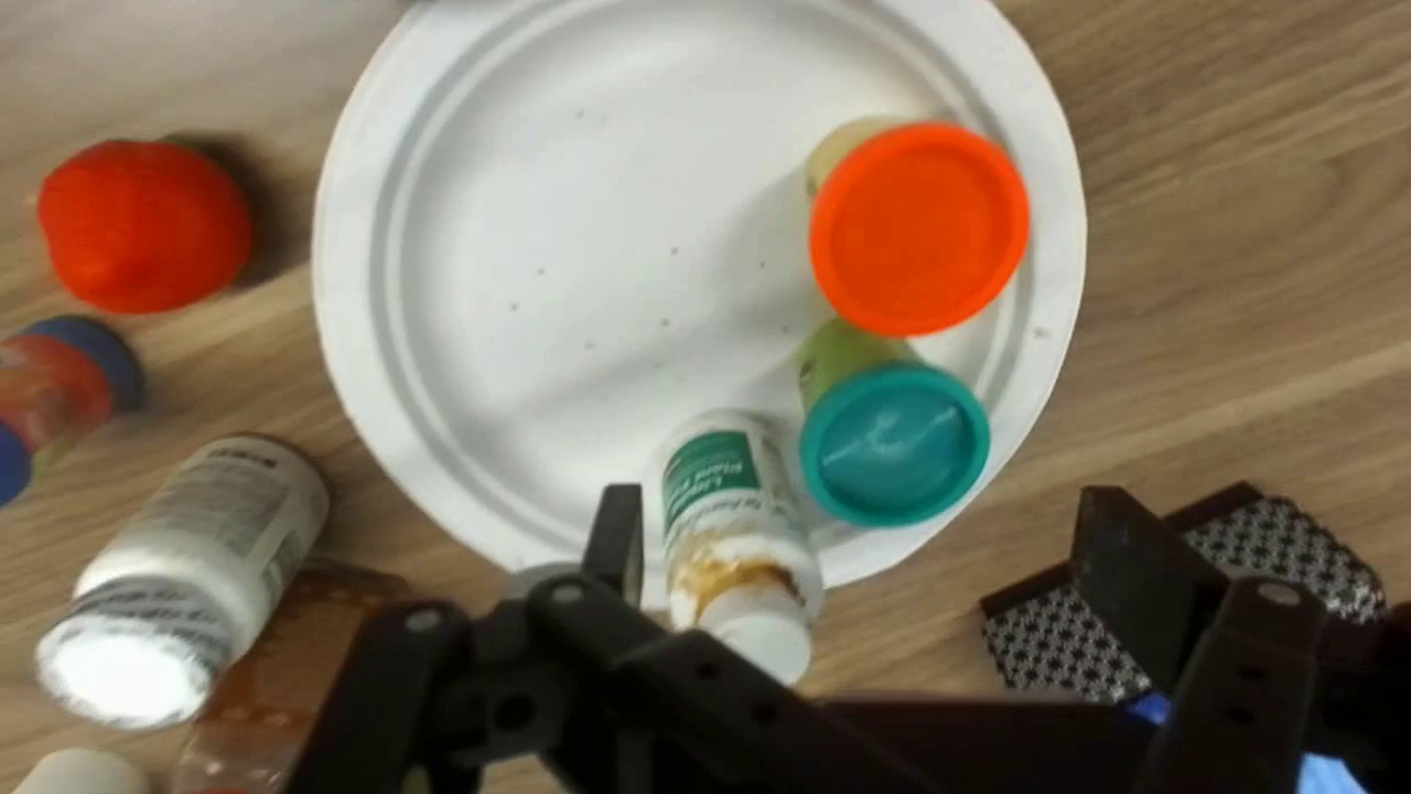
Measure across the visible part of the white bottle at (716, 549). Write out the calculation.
Physical size ≈ 3.9 cm
Opposite edges: (666, 554), (809, 542)
Size in pixels = sqrt((809 - 666)^2 + (554 - 542)^2) = 144 px
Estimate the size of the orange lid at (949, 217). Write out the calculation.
Physical size ≈ 5.1 cm
Opposite edges: (812, 263), (1024, 193)
Size in pixels = sqrt((1024 - 812)^2 + (263 - 193)^2) = 223 px
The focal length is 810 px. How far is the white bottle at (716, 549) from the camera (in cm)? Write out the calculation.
Depth = focal length * physical size / size in pixels = 810 * 3.9 / 144 = 21.9 cm
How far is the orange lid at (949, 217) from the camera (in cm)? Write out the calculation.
Depth = focal length * physical size / size in pixels = 810 * 5.1 / 223 = 18.5 cm
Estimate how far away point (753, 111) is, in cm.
22.4
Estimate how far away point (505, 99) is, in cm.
20.7
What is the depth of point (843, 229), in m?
0.19
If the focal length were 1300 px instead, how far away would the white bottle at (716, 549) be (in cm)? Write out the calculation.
Depth = focal length * physical size / size in pixels = 1300 * 3.9 / 144 = 35.2 cm
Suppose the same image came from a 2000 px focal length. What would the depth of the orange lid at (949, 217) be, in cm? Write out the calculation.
Depth = focal length * physical size / size in pixels = 2000 * 5.1 / 223 = 45.7 cm
